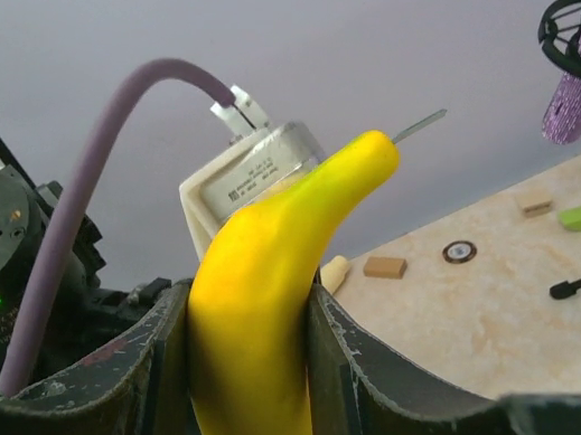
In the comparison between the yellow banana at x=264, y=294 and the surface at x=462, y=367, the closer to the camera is the yellow banana at x=264, y=294.
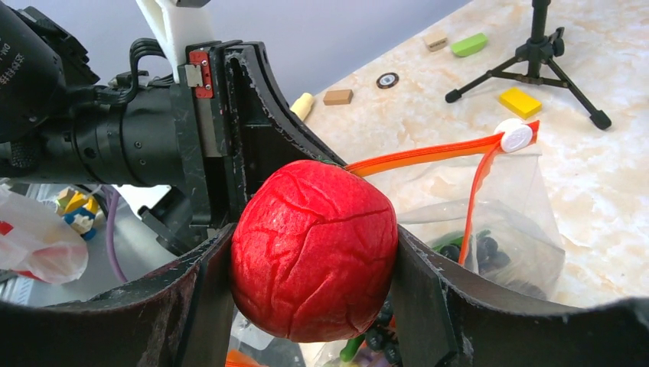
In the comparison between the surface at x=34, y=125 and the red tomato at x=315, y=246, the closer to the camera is the red tomato at x=315, y=246.
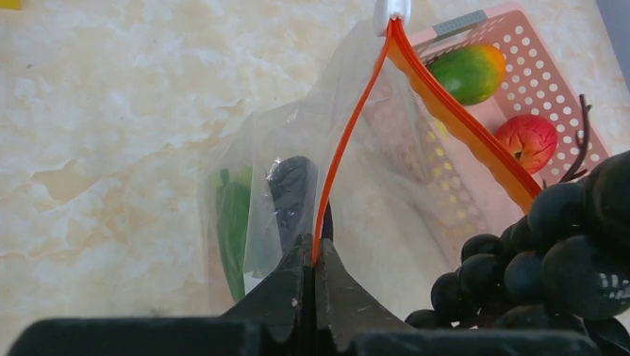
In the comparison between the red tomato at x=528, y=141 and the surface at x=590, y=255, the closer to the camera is the surface at x=590, y=255.
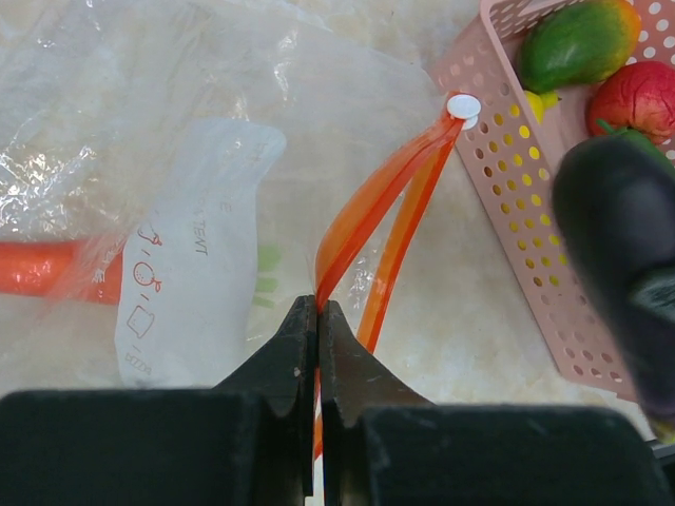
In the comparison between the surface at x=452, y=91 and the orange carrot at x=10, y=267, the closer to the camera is the orange carrot at x=10, y=267.
